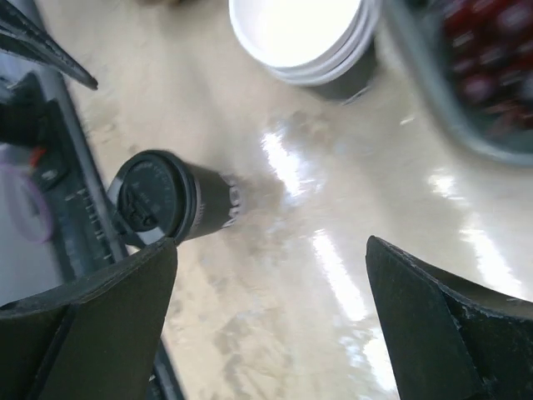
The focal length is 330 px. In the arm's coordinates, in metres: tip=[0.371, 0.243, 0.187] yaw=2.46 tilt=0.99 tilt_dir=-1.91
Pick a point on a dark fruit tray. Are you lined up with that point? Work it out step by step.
Dark fruit tray: pixel (463, 124)
Spot straight below the gripper: (359, 228)
Error right in the picture ≈ 0.085 m
Error up in the picture ≈ 0.074 m
Picture right, in the arm's axes = (cos(yaw), sin(yaw)) = (cos(2.46), sin(2.46)) = (-0.777, 0.630)
Picture up, in the arm's axes = (-sin(yaw), cos(yaw)) = (-0.630, -0.777)
Move = error right × picture right + error up × picture up = 0.085 × (-0.777, 0.630) + 0.074 × (-0.630, -0.777) = (-0.113, -0.004) m
New position = tip + move = (0.371, 0.243) + (-0.113, -0.004) = (0.258, 0.239) m
Distance to move = √((-0.113)² + (-0.004)²) = 0.113 m
Lined up (within 0.02 m)? 0.113 ≥ 0.02, so no
